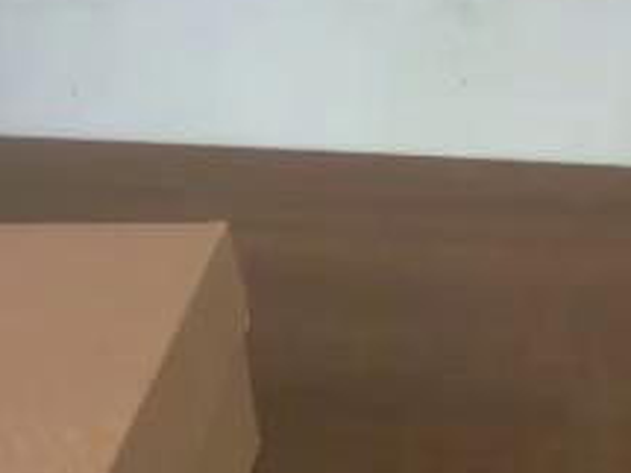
**Let me know the depth of the spot at pixel (68,251). A rough figure will do. Spell it out.**
Three hundred thirty millimetres.

**Tell me the distance from the camera to the spot at pixel (253,80). A rough figure will do. Spell it out.**
Six hundred forty-four millimetres.

**Work out how far the spot at pixel (22,374) is from the camera's viewpoint. A rough figure will do. Spell it out.**
Two hundred seventy millimetres.

**Is the spot at pixel (13,448) more remote from the camera than the spot at pixel (48,204)? Write 1 for yes and 0 for no.**
0

**Please estimate how far the spot at pixel (22,374) lies from the spot at pixel (60,10). A rough figure will do. Spell it out.**
Four hundred thirty-five millimetres.

**Let me check the distance from the spot at pixel (48,204) to the spot at pixel (253,80). A rough figure will do. Spell it out.**
One hundred forty-eight millimetres.

**Of the spot at pixel (60,10) and the spot at pixel (377,280), which is a longer way from the camera?**
The spot at pixel (60,10).

